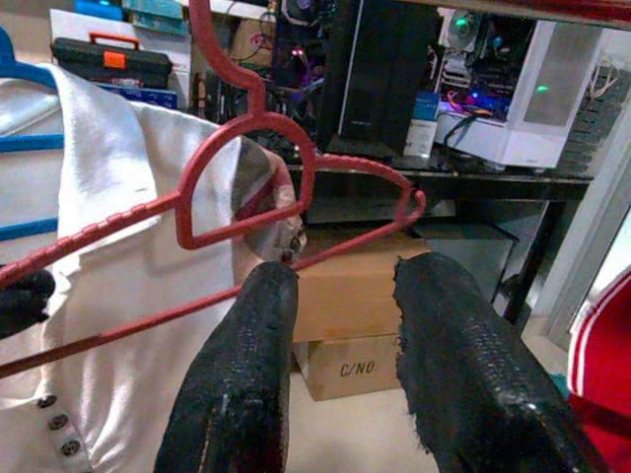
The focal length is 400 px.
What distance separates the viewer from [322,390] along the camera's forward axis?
1.13 metres

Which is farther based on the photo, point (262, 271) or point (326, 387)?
point (326, 387)

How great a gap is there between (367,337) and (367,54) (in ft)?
2.32

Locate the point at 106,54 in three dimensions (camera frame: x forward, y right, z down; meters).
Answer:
(1.024, -0.525, -0.458)

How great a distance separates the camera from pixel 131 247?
25.7 cm

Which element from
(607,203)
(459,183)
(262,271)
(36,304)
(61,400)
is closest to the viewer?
(262,271)

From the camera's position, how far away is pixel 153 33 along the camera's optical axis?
44.61 inches

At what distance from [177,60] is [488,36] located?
92.5 centimetres

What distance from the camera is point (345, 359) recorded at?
109.9cm

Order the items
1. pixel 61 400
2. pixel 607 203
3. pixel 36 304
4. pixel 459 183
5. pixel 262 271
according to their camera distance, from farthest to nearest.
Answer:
pixel 607 203, pixel 459 183, pixel 61 400, pixel 36 304, pixel 262 271

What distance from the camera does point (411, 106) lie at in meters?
0.86

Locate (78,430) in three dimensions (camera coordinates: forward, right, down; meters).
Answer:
(0.276, -0.161, 0.136)

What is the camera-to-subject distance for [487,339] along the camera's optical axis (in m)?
0.07

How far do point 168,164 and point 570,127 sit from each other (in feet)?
3.53

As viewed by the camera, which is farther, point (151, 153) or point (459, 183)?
point (459, 183)

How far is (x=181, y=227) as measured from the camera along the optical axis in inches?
7.80

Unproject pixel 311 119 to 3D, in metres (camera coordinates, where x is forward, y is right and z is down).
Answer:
(0.849, -0.002, -0.241)

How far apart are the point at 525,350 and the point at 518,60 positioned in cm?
126.8

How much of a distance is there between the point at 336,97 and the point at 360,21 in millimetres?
145

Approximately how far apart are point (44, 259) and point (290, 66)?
1.03 m

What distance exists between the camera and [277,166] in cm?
33.4

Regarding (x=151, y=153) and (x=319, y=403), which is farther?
(x=319, y=403)

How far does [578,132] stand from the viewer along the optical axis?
41.61 inches
